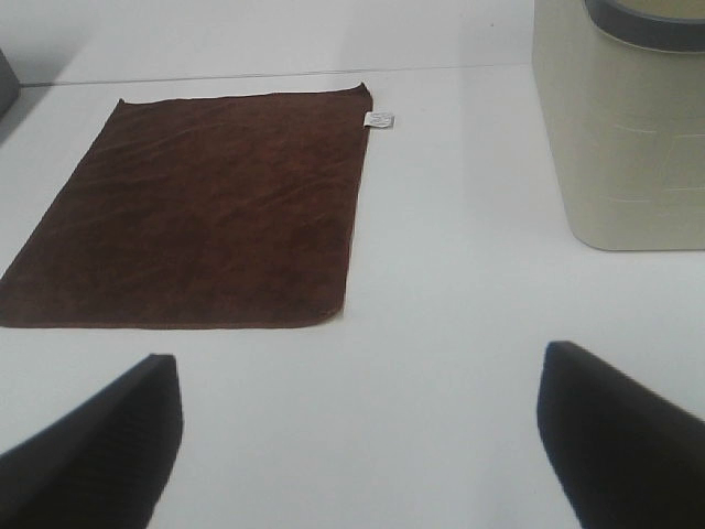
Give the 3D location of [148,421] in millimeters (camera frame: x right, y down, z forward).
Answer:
(-38, 32, 102)

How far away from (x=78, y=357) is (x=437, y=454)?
0.953ft

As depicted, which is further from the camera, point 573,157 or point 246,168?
point 246,168

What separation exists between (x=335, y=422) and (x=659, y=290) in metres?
0.262

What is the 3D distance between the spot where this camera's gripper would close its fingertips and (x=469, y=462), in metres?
0.271

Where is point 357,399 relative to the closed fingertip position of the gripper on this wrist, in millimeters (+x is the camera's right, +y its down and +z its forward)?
(3, 78, 273)

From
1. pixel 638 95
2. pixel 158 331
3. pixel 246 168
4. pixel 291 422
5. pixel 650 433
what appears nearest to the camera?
pixel 650 433

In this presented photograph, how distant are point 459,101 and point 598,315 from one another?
0.285 metres

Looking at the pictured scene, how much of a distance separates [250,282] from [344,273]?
3.17 inches

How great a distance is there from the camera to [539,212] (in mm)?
484

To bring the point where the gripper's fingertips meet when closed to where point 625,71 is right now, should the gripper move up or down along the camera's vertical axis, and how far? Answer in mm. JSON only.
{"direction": "up", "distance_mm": 135}

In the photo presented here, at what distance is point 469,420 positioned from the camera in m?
0.375

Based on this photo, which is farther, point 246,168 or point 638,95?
point 246,168

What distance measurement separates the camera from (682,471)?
7.3cm

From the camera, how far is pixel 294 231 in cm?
50.1

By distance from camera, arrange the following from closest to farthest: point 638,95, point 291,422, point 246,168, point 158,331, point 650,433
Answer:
point 650,433 → point 638,95 → point 291,422 → point 158,331 → point 246,168

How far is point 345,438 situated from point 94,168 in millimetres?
407

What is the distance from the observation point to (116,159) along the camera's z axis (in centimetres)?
59.7

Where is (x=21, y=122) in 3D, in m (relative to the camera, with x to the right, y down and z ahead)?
(-0.395, -0.146, 0.664)

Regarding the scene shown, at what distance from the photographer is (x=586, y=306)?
41.9cm

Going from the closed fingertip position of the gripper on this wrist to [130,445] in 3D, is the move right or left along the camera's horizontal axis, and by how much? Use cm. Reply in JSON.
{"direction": "left", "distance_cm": 3.9}

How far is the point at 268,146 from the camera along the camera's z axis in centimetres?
58.3

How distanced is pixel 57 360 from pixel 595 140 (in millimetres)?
440

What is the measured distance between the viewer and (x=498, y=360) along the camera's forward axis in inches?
15.72

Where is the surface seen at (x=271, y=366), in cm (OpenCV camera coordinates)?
(-6.2, 9.2, 42.0)

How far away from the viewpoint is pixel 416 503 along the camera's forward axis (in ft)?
1.134

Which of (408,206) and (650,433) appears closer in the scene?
(650,433)
